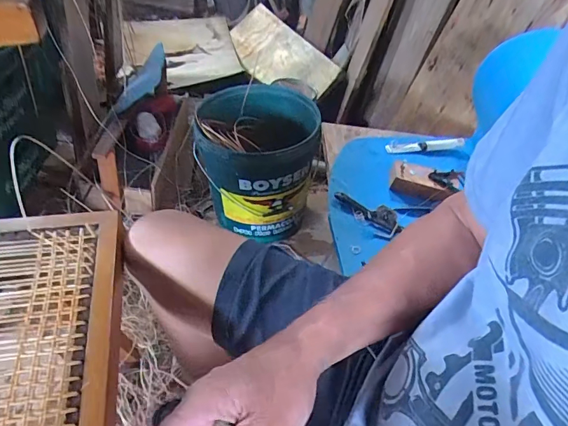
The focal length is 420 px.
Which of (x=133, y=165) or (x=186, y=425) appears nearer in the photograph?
(x=186, y=425)

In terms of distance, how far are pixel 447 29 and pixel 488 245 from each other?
104.6 centimetres

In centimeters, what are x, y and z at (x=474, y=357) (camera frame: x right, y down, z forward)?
(12.9, 9.8, 28.9)

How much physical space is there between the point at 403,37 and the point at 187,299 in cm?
114.2

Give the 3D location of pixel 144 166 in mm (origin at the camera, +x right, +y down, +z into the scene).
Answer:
(-422, -139, 1244)

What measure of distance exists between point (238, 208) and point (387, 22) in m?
0.807

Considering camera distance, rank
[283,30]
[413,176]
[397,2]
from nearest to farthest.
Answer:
[413,176], [397,2], [283,30]

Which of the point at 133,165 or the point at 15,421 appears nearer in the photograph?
the point at 15,421

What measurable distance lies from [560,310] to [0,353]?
0.472 m

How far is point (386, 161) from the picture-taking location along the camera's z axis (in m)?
0.938

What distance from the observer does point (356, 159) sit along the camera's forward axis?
0.898 meters

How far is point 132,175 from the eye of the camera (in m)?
1.292

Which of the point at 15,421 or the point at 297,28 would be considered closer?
the point at 15,421

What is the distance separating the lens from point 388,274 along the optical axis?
1.188 feet

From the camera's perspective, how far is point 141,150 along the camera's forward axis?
1.400 meters

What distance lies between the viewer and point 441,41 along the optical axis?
3.839 feet

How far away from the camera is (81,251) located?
1.651ft

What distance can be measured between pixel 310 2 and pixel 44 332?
5.670ft

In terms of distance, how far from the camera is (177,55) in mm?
2156

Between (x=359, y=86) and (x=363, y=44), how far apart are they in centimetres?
13.9

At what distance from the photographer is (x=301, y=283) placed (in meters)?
0.495

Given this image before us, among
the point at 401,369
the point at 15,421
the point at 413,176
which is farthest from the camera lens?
the point at 413,176

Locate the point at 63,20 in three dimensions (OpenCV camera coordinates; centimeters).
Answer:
(-51.8, -45.1, 96.1)
